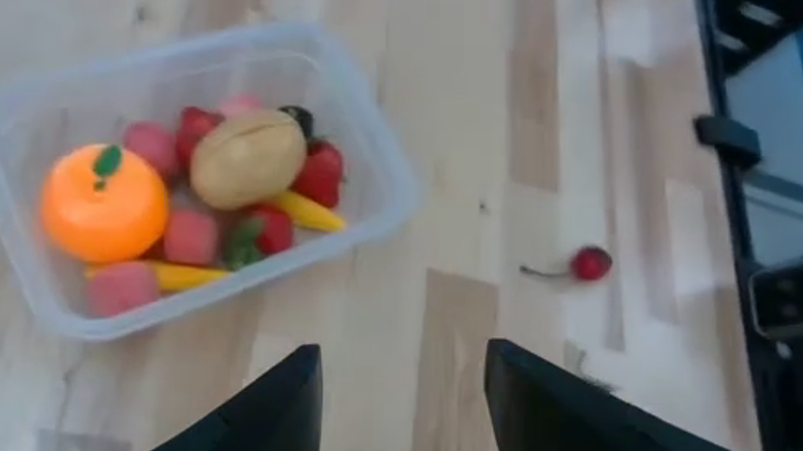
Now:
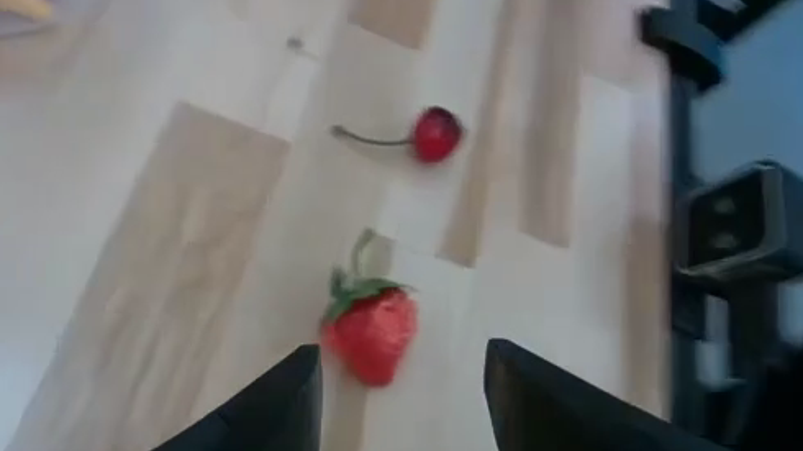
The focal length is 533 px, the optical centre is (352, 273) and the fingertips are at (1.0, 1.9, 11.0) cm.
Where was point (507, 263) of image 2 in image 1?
[644, 343]
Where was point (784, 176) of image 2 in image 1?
out of view
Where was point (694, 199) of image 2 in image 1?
[757, 277]
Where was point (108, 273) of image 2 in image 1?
[423, 401]
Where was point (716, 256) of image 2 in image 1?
[783, 321]
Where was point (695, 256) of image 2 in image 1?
[763, 318]
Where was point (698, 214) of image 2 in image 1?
[763, 288]
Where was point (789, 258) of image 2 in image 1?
out of view
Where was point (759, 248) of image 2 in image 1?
out of view
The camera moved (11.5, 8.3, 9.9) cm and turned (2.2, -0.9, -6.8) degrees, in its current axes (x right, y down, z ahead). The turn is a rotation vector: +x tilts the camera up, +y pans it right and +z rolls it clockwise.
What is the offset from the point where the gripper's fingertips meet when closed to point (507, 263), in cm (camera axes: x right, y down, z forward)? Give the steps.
Match in image 1: (644, 343)
Lens distortion: small
With the camera's turn undone = (644, 343) rotated by (-2.2, 0.9, 6.8) degrees = (645, 400)
Shift in x = 645 - 507 = 138 px
Pixels from centre = 645 - 352 = 293 px
Depth = (focal length * move right - pixels from centre * move ahead) / shift = (533 * 11.5 - 293 * 9.9) / 138 = (6129.5 - 2900.7) / 138 = 3228.8 / 138 = 23.4 cm
Right of the camera = (x - centre x) * depth / focal length = (507 - 352) * 23.4 / 533 = 6.8 cm
Down from the camera = (y - centre y) * depth / focal length = (263 - 273) * 23.4 / 533 = -0.4 cm
From the fingertips = (right, down, depth) - fingertips = (6.8, -0.4, 23.4) - (1.0, 1.9, 11.0) = (5.8, -2.3, 12.4) cm
Between the fingers? no
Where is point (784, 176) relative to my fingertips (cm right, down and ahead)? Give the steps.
Match in image 1: out of view, so can't triangulate
Depth: about 21.4 cm
Right of the camera: about 17.6 cm
Down from the camera: about -3.9 cm
From the fingertips = (right, down, depth) - fingertips = (17.6, -3.9, 21.4) - (1.0, 1.9, 11.0) = (16.6, -5.8, 10.4) cm
Between the fingers? no
